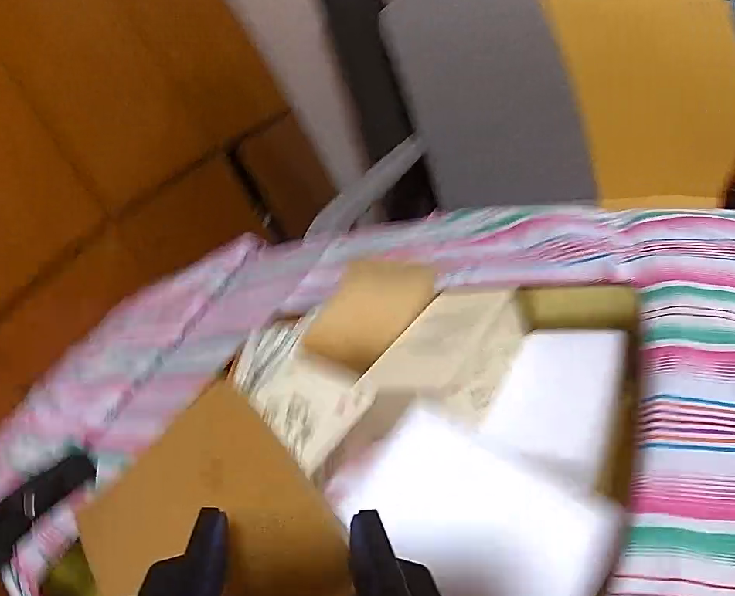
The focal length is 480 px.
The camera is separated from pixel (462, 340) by 21.3 centimeters.
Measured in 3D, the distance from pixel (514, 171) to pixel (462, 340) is 83.3 centimeters.
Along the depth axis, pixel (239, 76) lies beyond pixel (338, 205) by 45.4 centimeters.
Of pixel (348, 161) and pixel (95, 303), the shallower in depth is pixel (95, 303).
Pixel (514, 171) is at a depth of 94.6 centimeters.
